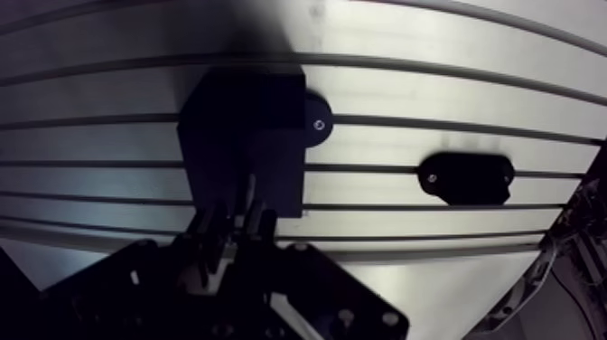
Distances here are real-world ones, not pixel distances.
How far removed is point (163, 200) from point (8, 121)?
0.192 metres

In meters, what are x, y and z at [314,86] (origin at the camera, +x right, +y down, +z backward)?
(0.011, -0.068, -0.247)

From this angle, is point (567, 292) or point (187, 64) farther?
point (567, 292)

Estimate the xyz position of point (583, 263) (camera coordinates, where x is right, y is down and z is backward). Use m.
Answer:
(1.611, 0.477, -1.428)

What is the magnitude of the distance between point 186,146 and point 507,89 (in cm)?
24.8

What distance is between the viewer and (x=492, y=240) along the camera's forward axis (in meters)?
0.383

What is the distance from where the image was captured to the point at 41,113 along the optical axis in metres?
0.251

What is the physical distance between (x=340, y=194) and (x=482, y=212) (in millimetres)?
167

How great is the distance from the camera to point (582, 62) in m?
0.216

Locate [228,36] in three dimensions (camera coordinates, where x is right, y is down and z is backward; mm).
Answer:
(-49, -97, -219)

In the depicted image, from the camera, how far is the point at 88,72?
0.759 ft

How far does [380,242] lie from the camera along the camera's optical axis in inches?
14.81

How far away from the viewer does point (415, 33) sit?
0.216m

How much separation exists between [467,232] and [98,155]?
0.402 meters

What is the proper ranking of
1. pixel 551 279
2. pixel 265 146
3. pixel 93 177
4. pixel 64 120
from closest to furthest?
pixel 265 146 → pixel 64 120 → pixel 93 177 → pixel 551 279

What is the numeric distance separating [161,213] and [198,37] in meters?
0.198

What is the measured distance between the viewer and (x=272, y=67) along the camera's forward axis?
237 millimetres

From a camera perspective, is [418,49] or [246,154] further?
[418,49]

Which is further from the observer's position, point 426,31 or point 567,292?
point 567,292

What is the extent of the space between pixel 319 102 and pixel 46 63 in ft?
0.755

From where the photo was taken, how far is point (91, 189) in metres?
0.317

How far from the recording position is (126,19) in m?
0.204

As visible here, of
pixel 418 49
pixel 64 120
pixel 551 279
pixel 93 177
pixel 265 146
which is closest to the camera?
pixel 265 146
